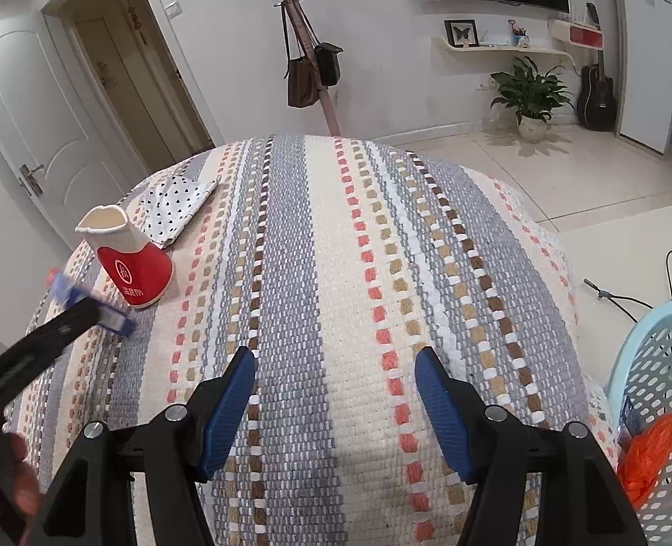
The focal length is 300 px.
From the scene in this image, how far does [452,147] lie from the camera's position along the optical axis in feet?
5.099

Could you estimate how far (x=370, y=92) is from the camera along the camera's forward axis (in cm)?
145.8

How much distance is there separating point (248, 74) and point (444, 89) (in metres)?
1.096

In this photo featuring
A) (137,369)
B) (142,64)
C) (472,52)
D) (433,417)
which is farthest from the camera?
(142,64)

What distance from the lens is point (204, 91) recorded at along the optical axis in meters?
1.351

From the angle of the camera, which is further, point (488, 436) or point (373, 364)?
point (373, 364)

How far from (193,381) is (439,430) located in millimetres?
129

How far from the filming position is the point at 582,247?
491 mm

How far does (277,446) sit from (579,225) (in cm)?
140.3

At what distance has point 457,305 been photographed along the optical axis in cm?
13.3

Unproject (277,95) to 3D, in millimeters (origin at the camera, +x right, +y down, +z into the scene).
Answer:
(-320, -971, 1432)

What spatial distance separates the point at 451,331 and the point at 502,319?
25 mm

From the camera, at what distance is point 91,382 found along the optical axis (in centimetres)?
16.6

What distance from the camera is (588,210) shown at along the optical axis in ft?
3.320

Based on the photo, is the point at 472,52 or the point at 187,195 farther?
the point at 472,52

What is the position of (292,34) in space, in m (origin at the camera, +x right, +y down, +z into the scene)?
(-0.203, -1.100, 1.066)

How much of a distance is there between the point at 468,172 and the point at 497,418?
196 mm

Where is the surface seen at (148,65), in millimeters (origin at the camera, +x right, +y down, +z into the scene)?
(-1832, -2038, 2011)

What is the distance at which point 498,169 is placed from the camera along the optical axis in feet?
4.385

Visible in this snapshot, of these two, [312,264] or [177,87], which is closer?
[312,264]

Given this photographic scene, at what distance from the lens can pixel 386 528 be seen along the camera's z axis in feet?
0.272

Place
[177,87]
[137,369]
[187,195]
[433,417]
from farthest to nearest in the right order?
[177,87] → [187,195] → [137,369] → [433,417]

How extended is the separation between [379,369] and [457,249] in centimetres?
7.5
